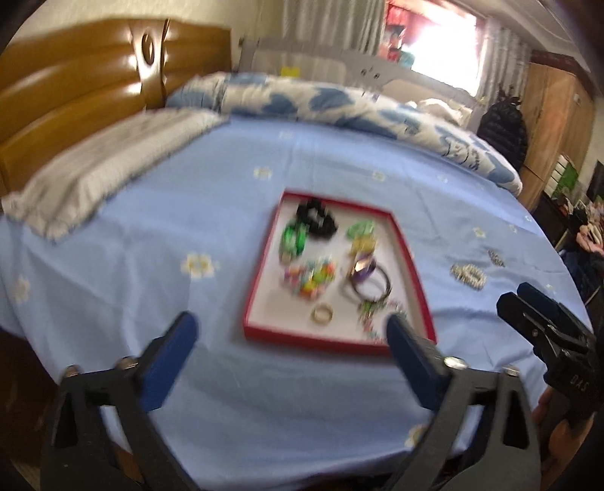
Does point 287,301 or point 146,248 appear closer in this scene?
point 287,301

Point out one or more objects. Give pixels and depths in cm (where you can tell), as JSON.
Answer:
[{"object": "pearl bracelet", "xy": [469, 275]}, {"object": "multicoloured bead bracelet", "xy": [310, 278]}, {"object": "blue sheet", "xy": [151, 234], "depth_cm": 31.1}, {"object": "red tray", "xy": [408, 257], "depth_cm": 32.4}, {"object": "small gold ring", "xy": [322, 314]}]

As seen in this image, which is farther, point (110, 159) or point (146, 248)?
point (110, 159)

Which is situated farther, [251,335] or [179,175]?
[179,175]

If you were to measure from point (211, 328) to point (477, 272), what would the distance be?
46.6 cm

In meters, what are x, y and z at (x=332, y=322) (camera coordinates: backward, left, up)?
(-0.250, -0.046, -0.083)

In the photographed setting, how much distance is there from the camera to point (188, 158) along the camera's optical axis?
532 mm

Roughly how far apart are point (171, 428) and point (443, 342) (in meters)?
0.319

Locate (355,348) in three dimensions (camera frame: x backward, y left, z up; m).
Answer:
(-0.208, -0.062, -0.098)

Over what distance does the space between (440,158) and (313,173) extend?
29.15 inches

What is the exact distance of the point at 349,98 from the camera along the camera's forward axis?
0.874m

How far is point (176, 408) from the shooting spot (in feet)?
0.504

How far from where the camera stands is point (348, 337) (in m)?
0.237

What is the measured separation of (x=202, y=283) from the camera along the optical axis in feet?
0.852

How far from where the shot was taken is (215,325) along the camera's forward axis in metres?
0.223

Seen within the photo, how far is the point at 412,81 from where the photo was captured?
1.205m

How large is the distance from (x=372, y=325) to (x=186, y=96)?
1.039 metres

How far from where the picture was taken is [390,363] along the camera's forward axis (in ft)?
0.693
